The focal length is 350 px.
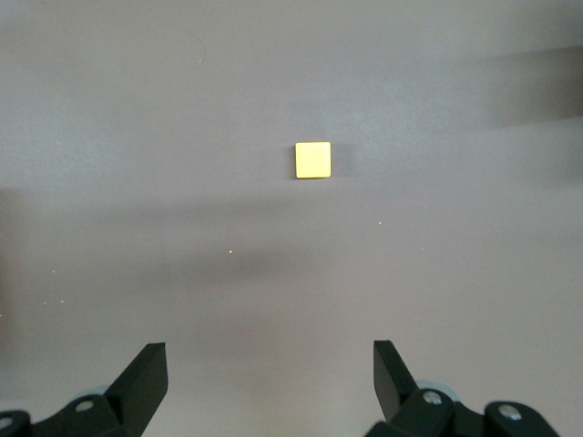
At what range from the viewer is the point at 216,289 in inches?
23.41

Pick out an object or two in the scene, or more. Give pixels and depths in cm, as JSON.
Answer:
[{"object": "yellow block", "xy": [312, 161], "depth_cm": 50.5}]

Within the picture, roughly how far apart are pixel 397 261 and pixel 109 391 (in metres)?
0.510

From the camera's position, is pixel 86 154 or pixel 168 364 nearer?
pixel 86 154

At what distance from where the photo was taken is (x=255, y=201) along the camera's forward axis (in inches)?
22.31

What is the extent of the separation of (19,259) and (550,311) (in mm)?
899

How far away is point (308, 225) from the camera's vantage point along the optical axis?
569 millimetres

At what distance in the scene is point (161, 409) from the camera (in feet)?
2.094

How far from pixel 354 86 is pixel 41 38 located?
19.26 inches

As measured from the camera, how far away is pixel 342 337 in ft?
1.959

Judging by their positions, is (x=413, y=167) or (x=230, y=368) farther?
(x=230, y=368)

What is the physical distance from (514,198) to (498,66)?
0.199 metres

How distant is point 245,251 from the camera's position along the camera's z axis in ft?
1.907

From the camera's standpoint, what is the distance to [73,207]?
0.584 meters

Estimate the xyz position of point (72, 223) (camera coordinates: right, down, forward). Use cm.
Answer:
(-37.3, 0.6, 58.9)

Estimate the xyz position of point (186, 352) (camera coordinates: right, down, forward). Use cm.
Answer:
(-18.9, 23.4, 61.7)

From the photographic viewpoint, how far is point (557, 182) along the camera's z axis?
0.536 m

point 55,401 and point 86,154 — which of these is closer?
point 86,154
